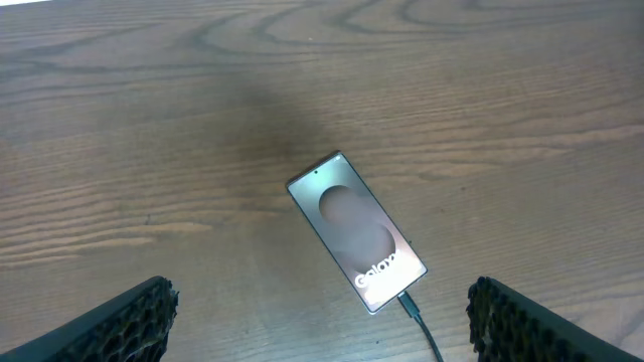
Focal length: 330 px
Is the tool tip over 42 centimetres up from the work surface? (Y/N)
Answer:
N
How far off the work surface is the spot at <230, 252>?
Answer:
It's 0.0 centimetres up.
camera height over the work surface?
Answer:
The camera is at 35.7 centimetres.
